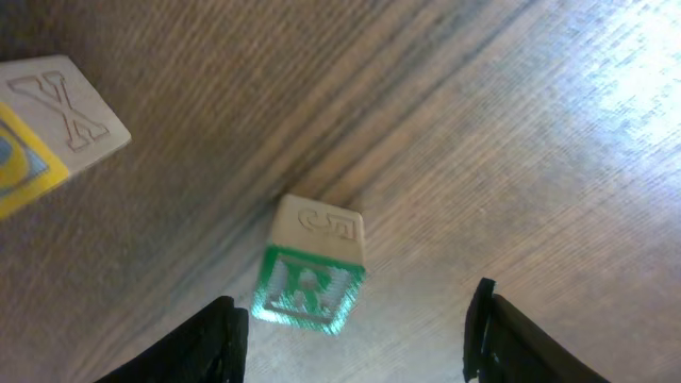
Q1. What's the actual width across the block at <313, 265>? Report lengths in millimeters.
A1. 29

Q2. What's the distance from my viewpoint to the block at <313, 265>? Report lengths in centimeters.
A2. 10.0

